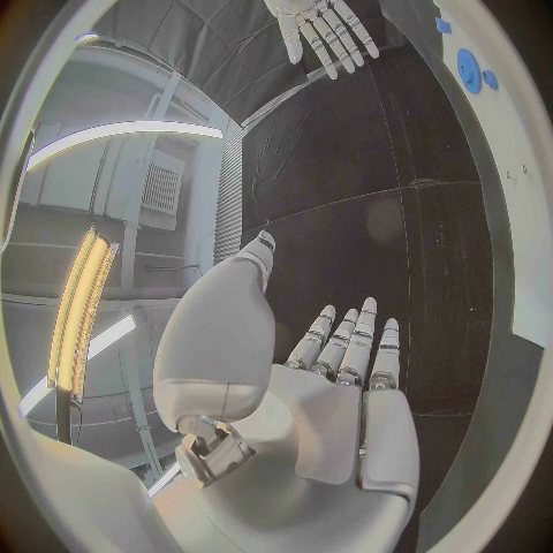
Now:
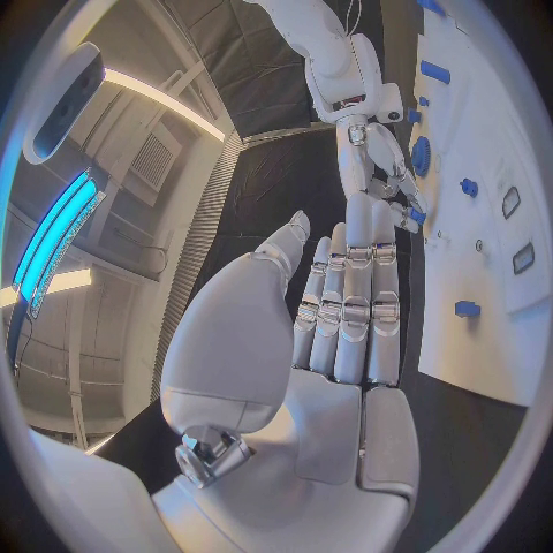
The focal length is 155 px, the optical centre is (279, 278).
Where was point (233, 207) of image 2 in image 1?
[252, 196]
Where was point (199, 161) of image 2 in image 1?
[206, 167]
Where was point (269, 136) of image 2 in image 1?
[267, 108]
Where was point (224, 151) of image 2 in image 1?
[226, 145]
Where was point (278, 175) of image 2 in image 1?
[290, 143]
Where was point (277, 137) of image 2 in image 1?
[276, 106]
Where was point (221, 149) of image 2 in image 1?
[223, 144]
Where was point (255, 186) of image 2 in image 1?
[269, 164]
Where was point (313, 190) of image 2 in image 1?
[334, 143]
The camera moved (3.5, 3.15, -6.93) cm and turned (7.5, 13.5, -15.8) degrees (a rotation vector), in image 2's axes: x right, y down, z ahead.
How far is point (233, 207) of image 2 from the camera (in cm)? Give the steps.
In image 1: (252, 196)
Lens distortion: too large to triangulate
Depth by eye ≈ 114.6 cm
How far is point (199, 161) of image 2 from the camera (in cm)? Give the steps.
In image 1: (206, 167)
Lens distortion: too large to triangulate
Depth by eye ≈ 172.3 cm
